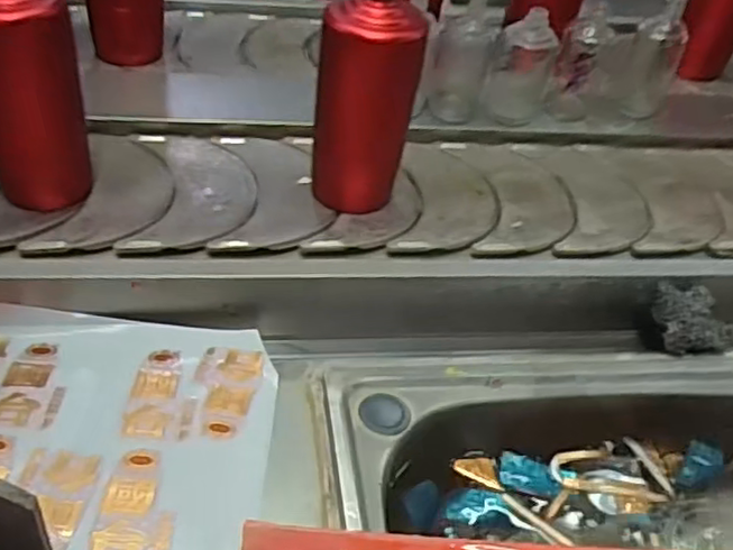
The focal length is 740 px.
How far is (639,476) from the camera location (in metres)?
0.56

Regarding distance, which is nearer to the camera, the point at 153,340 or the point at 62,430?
the point at 62,430

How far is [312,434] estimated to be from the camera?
516 mm

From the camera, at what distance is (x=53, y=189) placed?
0.61 metres

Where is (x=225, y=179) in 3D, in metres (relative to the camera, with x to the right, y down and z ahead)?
(-0.133, -0.089, 0.693)

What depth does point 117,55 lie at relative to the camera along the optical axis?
0.81 m

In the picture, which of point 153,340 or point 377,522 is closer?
point 377,522

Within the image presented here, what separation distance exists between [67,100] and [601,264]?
46.9cm

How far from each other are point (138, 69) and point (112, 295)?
0.36m

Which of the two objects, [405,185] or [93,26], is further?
[93,26]

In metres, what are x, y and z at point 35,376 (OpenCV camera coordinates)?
(-0.241, 0.074, 0.522)

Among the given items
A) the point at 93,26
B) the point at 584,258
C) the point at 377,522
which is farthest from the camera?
the point at 93,26

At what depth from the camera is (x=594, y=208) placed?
72.3cm

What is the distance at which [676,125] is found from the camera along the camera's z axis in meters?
0.86

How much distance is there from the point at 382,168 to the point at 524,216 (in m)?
0.14

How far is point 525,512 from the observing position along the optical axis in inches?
20.81

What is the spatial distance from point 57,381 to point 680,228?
0.57m

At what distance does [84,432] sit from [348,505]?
0.19 metres

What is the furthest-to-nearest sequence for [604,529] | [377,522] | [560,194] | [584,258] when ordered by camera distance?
[560,194] > [584,258] > [604,529] > [377,522]

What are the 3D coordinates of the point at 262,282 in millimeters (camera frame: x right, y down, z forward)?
(-87, 6, 609)

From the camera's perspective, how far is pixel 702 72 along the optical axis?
95.6 centimetres

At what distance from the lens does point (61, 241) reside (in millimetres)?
590

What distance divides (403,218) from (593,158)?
0.779ft
